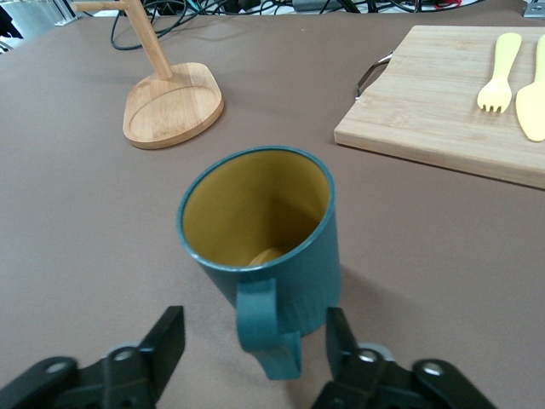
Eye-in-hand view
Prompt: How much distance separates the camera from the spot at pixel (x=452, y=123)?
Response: 29.3 centimetres or so.

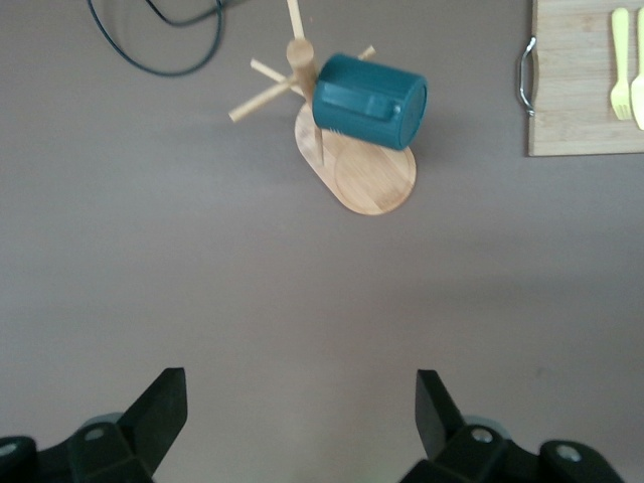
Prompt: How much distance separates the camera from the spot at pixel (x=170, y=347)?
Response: 68.6 centimetres or so.

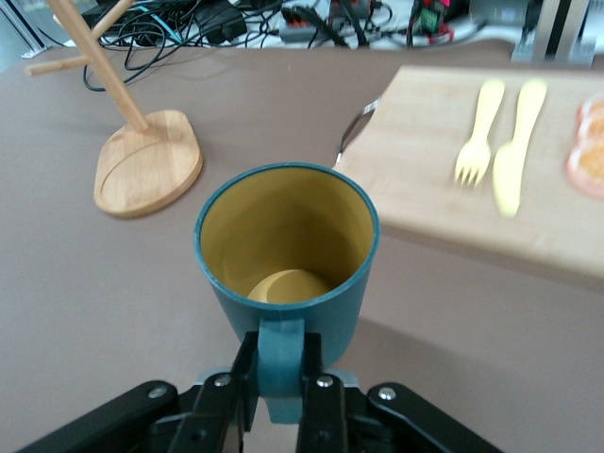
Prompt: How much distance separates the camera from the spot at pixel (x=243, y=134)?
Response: 47.0 centimetres or so.

